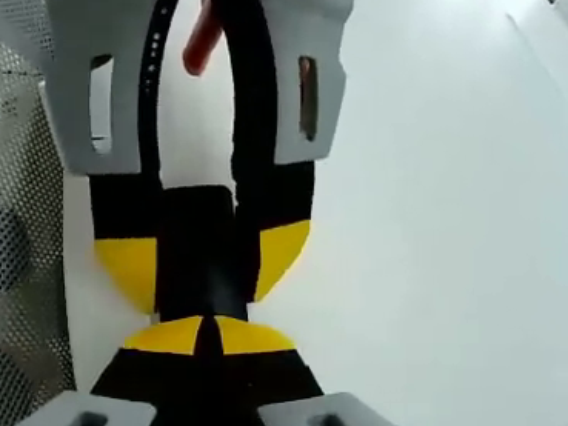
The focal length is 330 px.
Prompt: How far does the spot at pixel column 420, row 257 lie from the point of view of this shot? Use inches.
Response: 7.3 inches.

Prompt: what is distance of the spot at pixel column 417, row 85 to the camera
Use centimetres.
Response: 22.7 centimetres.

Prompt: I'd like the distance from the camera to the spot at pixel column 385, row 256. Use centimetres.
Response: 17.9 centimetres.

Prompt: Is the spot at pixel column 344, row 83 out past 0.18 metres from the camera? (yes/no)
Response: No.

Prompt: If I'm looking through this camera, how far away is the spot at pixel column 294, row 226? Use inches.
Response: 4.7 inches.

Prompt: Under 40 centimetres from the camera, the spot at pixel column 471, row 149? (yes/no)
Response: Yes.

